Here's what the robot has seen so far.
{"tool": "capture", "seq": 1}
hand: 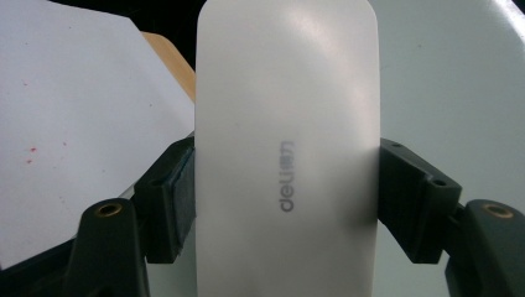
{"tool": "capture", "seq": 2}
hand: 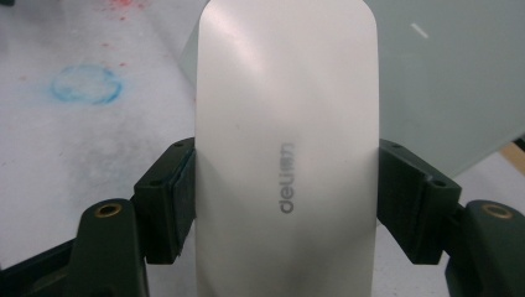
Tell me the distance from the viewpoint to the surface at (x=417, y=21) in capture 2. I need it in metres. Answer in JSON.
{"result_m": 0.134}

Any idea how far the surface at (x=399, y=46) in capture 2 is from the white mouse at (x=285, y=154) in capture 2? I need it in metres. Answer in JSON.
{"result_m": 0.100}

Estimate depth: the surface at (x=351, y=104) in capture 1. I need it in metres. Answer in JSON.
{"result_m": 0.089}

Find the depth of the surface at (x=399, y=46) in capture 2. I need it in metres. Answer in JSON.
{"result_m": 0.140}

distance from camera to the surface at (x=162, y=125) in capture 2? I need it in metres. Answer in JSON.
{"result_m": 0.216}

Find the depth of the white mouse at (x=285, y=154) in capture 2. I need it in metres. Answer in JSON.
{"result_m": 0.087}

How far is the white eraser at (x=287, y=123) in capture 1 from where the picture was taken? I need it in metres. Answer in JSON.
{"result_m": 0.089}

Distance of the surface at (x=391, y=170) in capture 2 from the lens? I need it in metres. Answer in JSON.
{"result_m": 0.084}

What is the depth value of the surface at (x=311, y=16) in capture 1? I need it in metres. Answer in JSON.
{"result_m": 0.090}

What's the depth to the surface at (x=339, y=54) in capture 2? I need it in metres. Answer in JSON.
{"result_m": 0.089}

